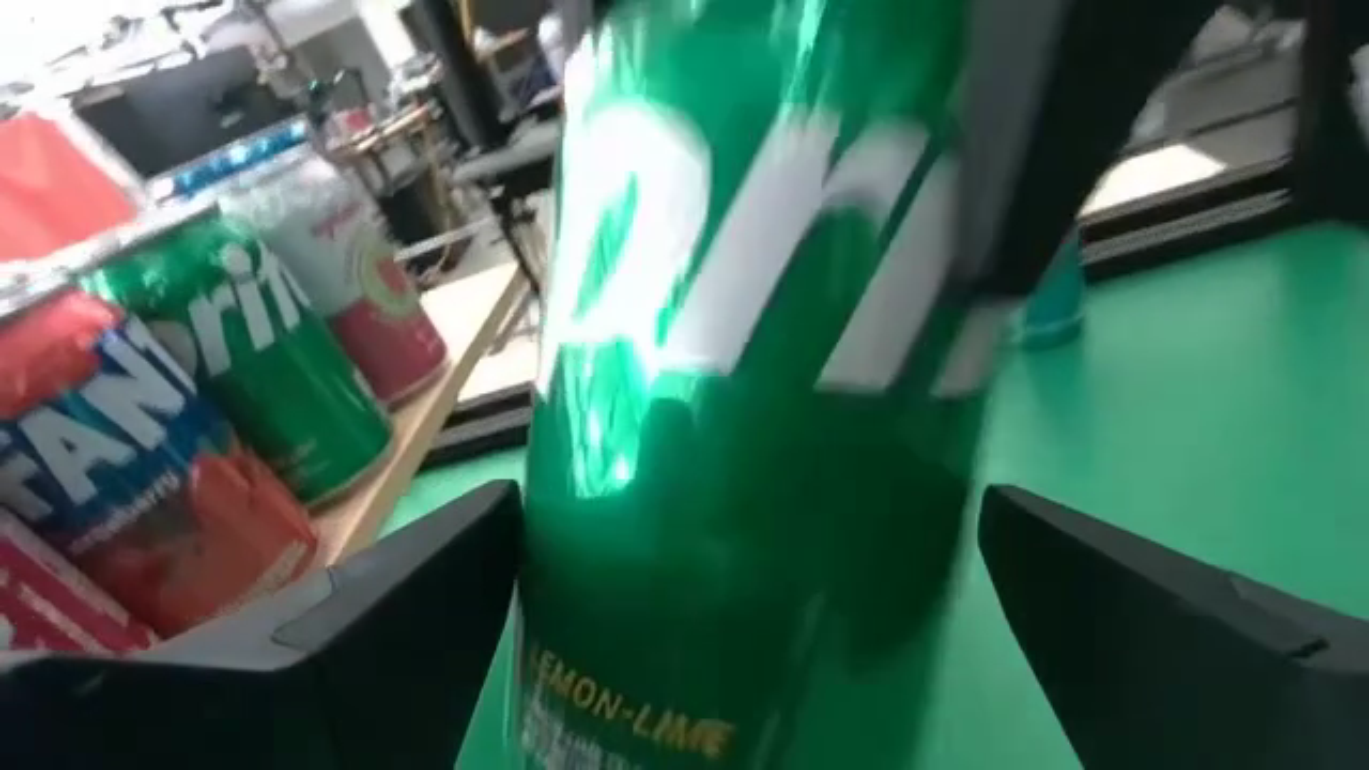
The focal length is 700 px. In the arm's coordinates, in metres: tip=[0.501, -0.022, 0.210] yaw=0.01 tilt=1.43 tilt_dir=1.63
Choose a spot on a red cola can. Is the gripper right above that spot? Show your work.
Red cola can: at (58, 617)
Going straight down, the gripper lands at: (754, 511)
Gap right in the image ≈ -0.180 m
Gap up in the image ≈ 0.037 m (as if seen from straight overhead; perspective puts the point's pixel below the landing spot)
Image right, in the arm's axes = (cos(yaw), sin(yaw)) = (cos(0.01), sin(0.01)) = (1.000, 0.010)
Image up, in the arm's axes = (-sin(yaw), cos(yaw)) = (-0.010, 1.000)
Move = gap right × image right + gap up × image up = -0.180 × (1.000, 0.010) + 0.037 × (-0.010, 1.000) = (-0.180, 0.035) m
Goal = tip + move = (0.501, -0.022) + (-0.180, 0.035) = (0.321, 0.013) m
Length of the move = √((-0.180)² + 0.035²) = 0.183 m
Lined up (within 0.02 m)? 0.183 ≥ 0.02, so no
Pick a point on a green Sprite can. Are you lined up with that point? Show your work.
Green Sprite can: at (187, 268)
Going straight down, the gripper lands at: (754, 511)
Gap right in the image ≈ -0.175 m
Gap up in the image ≈ 0.140 m
Image right, in the arm's axes = (cos(yaw), sin(yaw)) = (cos(0.01), sin(0.01)) = (1.000, 0.010)
Image up, in the arm's axes = (-sin(yaw), cos(yaw)) = (-0.010, 1.000)
Move = gap right × image right + gap up × image up = -0.175 × (1.000, 0.010) + 0.140 × (-0.010, 1.000) = (-0.176, 0.138) m
Goal = tip + move = (0.501, -0.022) + (-0.176, 0.138) = (0.325, 0.116) m
Length of the move = √((-0.176)² + 0.138²) = 0.224 m
Lined up (within 0.02 m)? 0.224 ≥ 0.02, so no
